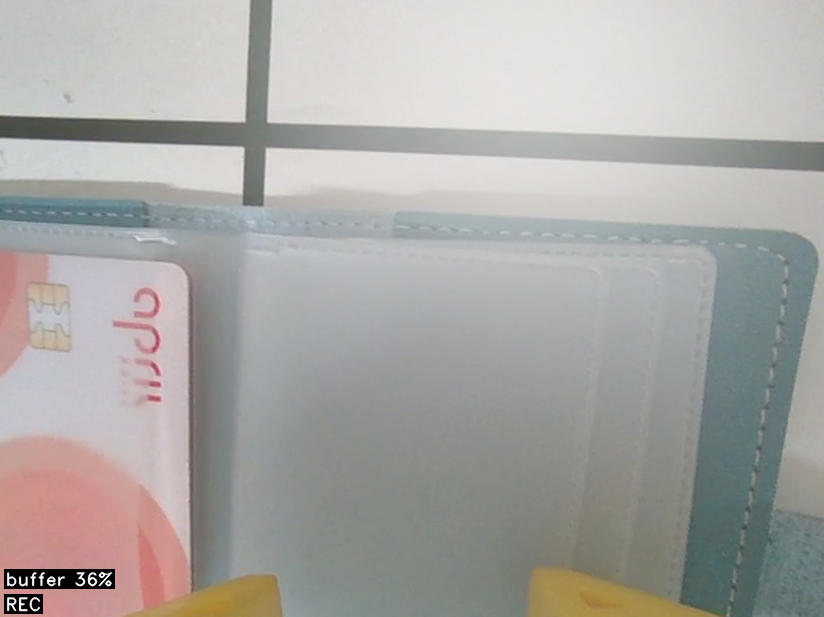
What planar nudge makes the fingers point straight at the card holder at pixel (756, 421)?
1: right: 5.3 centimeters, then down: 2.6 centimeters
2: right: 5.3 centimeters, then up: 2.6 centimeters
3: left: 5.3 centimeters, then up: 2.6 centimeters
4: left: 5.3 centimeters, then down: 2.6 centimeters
2
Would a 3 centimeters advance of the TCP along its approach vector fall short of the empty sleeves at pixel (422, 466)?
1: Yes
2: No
2
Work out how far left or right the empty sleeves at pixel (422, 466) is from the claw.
Right: 0.3 centimeters
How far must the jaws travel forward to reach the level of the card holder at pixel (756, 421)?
1.1 centimeters
